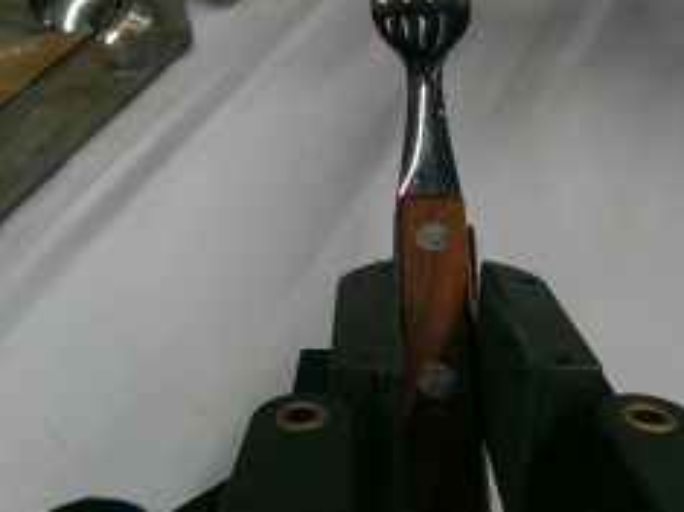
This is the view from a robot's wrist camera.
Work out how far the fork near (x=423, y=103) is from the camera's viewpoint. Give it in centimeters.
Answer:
12.0 centimeters
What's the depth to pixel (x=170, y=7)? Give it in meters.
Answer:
0.241 meters
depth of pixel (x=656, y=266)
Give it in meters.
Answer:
0.190 meters
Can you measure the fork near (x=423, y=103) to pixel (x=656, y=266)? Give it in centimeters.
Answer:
11.3 centimeters
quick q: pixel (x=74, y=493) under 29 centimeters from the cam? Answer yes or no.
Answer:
yes
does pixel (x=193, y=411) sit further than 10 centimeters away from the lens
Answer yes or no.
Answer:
yes
